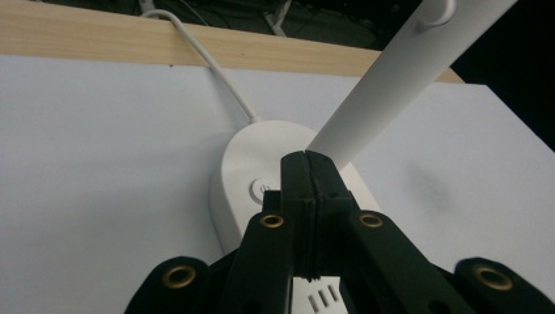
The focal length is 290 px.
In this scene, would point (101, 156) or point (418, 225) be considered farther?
point (418, 225)

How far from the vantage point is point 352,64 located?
410mm

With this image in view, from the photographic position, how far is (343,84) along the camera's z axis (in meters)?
0.32

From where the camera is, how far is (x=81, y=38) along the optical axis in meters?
0.23

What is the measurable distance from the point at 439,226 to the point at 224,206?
0.20 meters

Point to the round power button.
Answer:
[259,190]

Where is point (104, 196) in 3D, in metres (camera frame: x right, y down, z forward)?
(-0.092, 0.021, 0.150)

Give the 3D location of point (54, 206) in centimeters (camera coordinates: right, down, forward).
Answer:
(-11.0, 2.4, 13.9)

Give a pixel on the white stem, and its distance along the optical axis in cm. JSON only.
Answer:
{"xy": [385, 84], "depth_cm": 10.7}

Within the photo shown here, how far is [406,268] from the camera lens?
55 mm

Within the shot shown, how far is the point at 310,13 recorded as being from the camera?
6.833 feet

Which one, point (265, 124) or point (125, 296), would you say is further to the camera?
point (265, 124)

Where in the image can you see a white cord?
(210, 62)

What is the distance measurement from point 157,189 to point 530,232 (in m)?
0.38

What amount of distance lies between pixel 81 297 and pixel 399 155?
10.75 inches

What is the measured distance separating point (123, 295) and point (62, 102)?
0.398 feet

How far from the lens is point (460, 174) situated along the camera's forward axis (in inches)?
12.32

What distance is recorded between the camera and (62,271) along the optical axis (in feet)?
0.41

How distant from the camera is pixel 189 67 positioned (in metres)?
0.23

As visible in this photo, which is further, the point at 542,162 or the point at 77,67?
the point at 542,162
